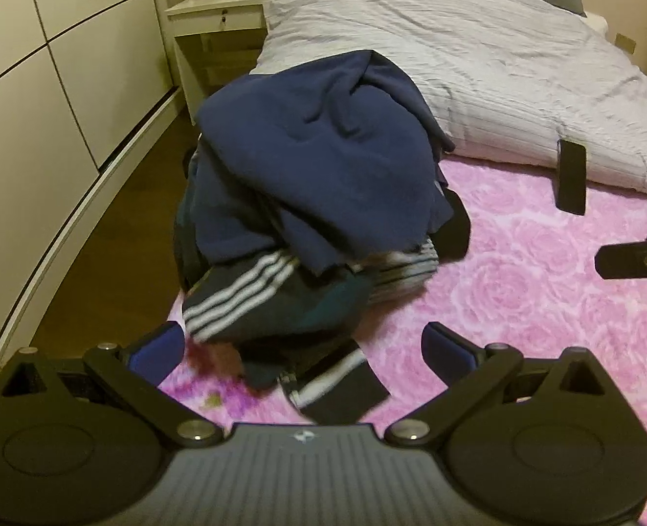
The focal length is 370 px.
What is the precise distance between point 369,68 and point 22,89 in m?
1.110

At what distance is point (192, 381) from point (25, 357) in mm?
360

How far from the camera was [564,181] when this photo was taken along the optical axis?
61.9cm

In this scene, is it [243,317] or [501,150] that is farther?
[501,150]

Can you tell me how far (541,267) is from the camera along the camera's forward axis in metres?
0.539

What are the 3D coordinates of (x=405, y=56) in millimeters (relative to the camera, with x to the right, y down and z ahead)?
(189, -452, 697)

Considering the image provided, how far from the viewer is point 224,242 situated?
1.179ft

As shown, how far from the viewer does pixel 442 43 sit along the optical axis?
2.720 feet

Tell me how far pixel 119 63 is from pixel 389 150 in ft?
4.537

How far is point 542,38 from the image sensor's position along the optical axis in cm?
92.6

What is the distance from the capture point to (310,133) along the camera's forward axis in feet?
1.187

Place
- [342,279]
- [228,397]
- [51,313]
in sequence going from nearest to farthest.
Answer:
[342,279] → [228,397] → [51,313]

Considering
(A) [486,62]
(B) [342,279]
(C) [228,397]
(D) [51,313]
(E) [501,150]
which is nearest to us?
(B) [342,279]

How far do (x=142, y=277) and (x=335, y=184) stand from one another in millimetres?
921

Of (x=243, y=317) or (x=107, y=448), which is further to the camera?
(x=243, y=317)

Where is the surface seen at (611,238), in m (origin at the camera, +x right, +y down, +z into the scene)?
(0.610, -0.038, 0.588)

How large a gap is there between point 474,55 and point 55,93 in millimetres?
1342

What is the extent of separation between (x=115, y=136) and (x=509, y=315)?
1477 mm

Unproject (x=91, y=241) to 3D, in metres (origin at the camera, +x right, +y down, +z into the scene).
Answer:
(-0.840, -0.067, 1.127)

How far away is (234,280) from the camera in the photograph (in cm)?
35.0

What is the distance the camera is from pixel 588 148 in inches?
25.09

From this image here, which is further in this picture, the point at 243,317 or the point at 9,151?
the point at 9,151

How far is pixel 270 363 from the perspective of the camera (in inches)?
14.51
